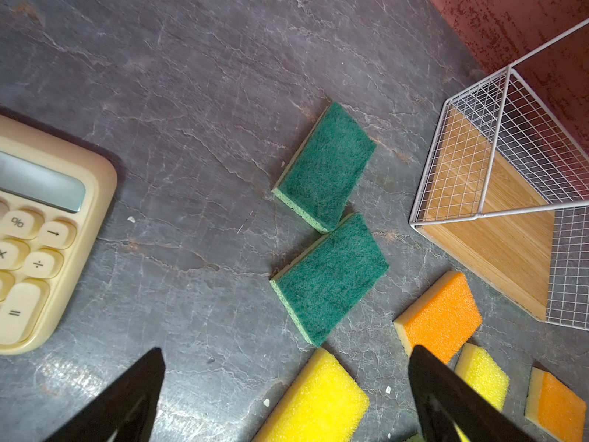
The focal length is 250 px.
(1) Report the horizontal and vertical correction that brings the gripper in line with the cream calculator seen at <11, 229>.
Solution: 16.8 cm left, 1.4 cm up
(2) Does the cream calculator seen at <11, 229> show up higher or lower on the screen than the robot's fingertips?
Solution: higher
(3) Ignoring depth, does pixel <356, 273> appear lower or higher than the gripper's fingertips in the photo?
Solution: higher
